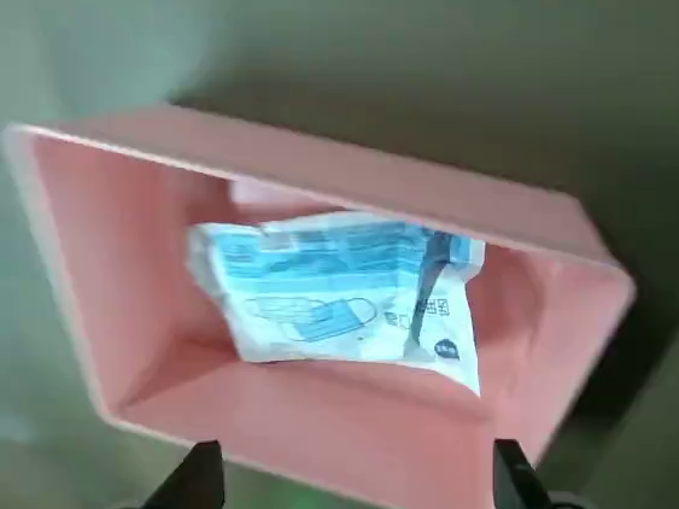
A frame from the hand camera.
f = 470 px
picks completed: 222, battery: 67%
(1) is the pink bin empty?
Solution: No, there's a plastic packet inside it.
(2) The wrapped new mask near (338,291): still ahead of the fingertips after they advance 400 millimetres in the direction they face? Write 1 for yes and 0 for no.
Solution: 0
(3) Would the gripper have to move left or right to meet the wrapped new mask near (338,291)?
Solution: Left
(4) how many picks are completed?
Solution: 222 picks
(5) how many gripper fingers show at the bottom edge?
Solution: Two gripper fingers are visible.
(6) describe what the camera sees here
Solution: A pink rectangular bin holding a white and blue face mask packet sits on a dull greenish surface, with dark gripper tips at the bottom edge.
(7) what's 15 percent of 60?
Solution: 9
